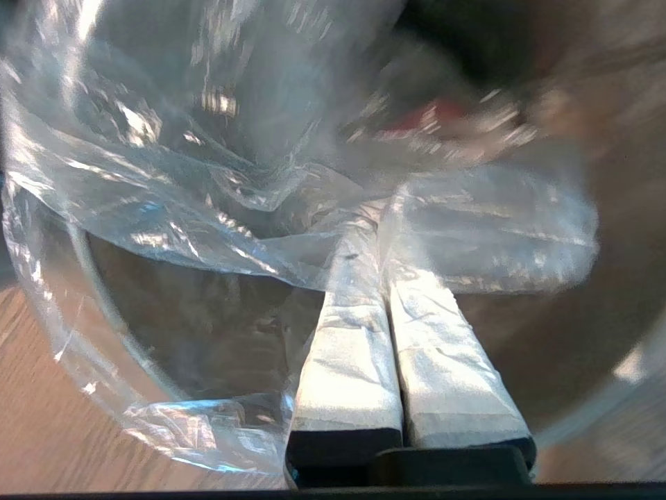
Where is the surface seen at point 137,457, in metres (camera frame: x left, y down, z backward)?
(0.231, 0.244, -0.525)

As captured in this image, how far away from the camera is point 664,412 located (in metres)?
0.493

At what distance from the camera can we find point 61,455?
0.529 metres

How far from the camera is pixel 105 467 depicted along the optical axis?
1.740 feet

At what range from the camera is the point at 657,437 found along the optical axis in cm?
50.1

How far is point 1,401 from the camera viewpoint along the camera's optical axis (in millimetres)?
513

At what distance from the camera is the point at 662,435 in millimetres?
500

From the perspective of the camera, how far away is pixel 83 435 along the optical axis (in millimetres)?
520

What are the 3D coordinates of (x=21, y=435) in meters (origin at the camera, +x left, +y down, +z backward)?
(0.366, 0.218, -0.524)

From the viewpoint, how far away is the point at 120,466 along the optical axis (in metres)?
0.529
